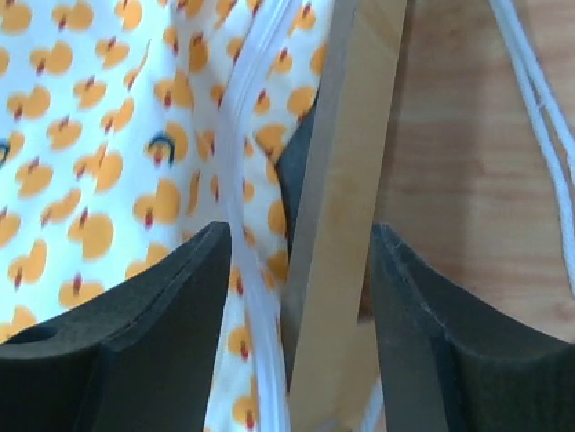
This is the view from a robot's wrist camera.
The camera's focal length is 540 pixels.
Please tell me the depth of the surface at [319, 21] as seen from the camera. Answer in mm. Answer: Approximately 212 mm
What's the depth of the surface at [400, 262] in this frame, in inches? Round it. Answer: Approximately 4 in
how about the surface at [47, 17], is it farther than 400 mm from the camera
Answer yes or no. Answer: No
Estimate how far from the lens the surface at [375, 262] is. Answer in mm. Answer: Approximately 132 mm
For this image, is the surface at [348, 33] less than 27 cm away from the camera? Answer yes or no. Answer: Yes
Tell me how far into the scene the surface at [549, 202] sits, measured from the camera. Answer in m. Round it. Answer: Approximately 0.26 m
